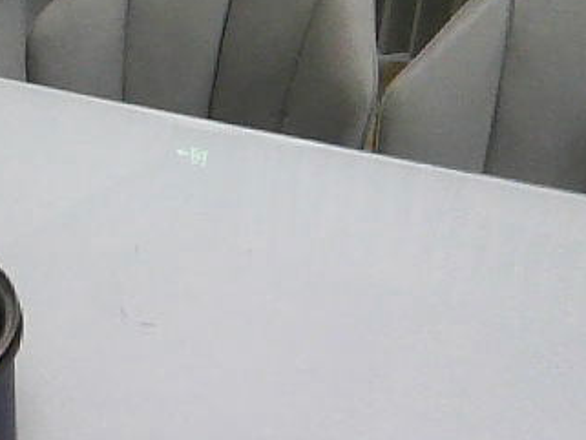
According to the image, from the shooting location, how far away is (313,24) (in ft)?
3.81

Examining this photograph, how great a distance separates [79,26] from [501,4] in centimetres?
53.4

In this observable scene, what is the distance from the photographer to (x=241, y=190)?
79.1 centimetres

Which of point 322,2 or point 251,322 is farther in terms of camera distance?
point 322,2

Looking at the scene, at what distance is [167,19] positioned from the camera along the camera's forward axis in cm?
124.2

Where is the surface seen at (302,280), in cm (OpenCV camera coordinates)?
(0.7, 4.3, 65.3)

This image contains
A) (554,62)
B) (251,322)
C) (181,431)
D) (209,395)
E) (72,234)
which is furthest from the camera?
(554,62)

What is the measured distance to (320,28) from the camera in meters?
1.15

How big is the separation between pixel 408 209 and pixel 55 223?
0.30 m

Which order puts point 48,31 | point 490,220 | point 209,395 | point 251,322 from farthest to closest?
point 48,31 > point 490,220 > point 251,322 > point 209,395

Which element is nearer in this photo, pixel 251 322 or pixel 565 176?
pixel 251 322

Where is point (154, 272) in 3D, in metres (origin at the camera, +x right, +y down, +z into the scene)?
(-0.099, 0.038, 0.638)

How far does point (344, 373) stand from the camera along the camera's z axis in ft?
1.80

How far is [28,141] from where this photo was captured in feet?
2.79

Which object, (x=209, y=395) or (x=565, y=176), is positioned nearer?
(x=209, y=395)

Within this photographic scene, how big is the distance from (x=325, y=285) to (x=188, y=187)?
19.7 centimetres

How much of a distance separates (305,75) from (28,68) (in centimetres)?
37.5

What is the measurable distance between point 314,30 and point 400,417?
0.73 m

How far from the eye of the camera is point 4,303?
0.42 m

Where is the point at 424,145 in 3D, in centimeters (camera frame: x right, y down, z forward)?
(15.2, -8.7, 109.8)

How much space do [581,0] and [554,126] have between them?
0.473 feet

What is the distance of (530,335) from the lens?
24.29 inches

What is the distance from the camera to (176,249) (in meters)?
0.68
